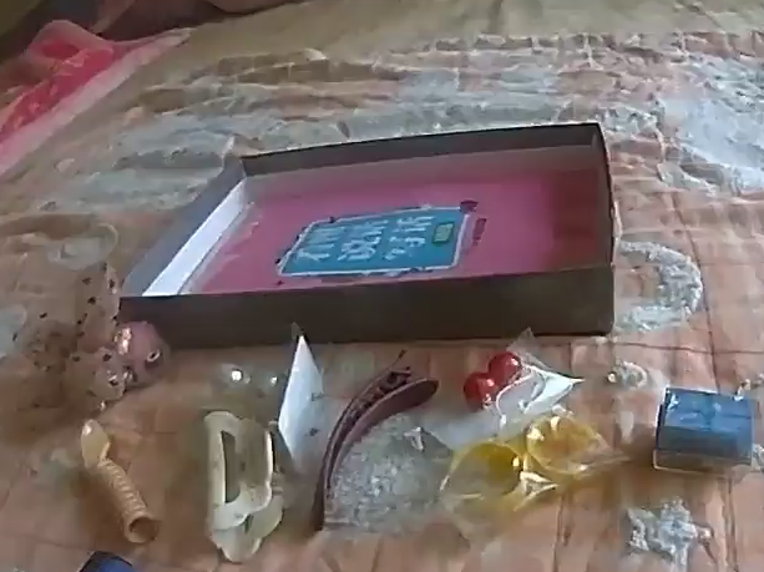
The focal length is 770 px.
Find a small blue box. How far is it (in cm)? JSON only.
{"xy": [699, 430], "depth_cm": 31.4}
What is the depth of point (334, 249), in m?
0.52
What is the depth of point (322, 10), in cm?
131.5
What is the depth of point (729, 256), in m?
0.45
